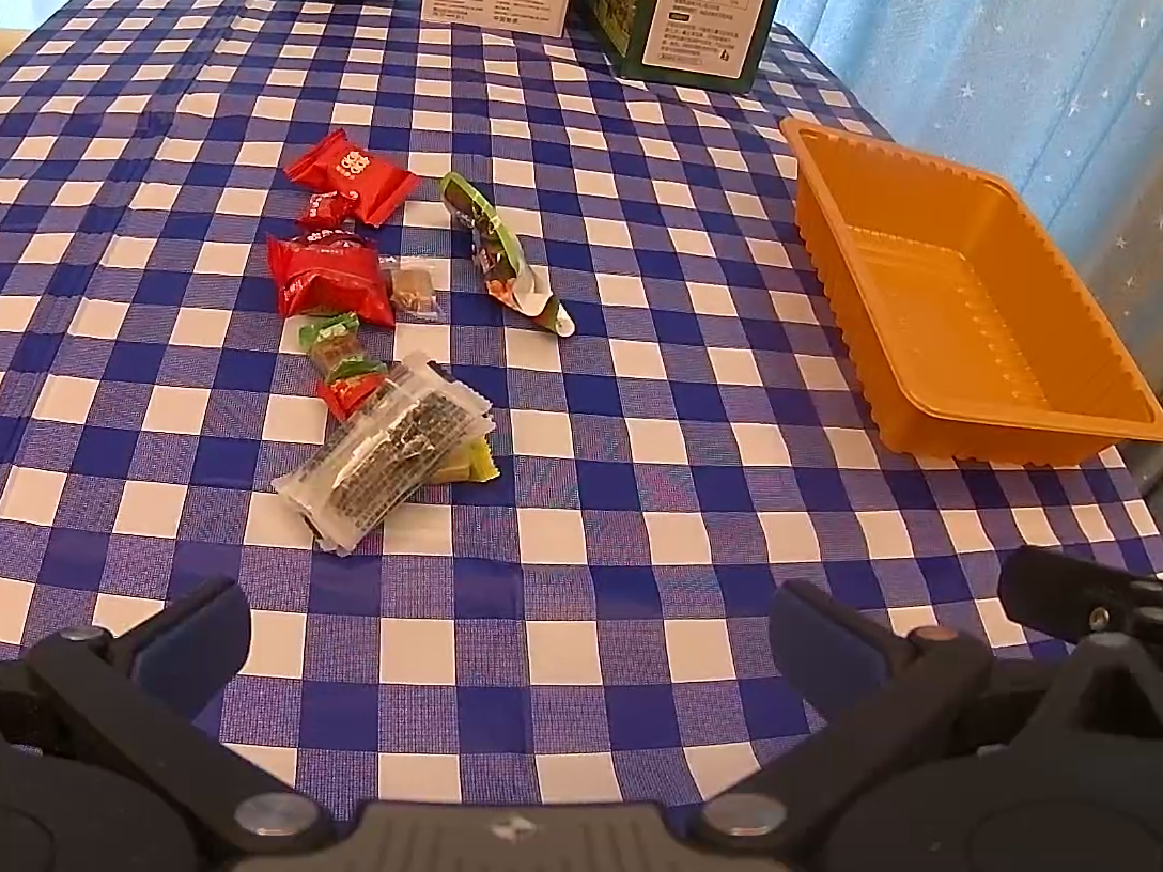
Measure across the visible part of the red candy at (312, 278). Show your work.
Physical size: about 5.4 cm
Endpoints: (274, 278), (382, 278)
Size in the image = 382 - 274 = 108 px
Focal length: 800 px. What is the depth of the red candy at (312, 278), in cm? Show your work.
Depth = focal length * physical size / size in the image = 800 * 5.4 / 108 = 40.0 cm
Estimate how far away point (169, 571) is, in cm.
28.9
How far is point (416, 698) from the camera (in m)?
0.274
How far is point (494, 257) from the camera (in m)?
0.418
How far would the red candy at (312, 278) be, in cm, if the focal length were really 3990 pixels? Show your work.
Depth = focal length * physical size / size in the image = 3990 * 5.4 / 108 = 199.5 cm
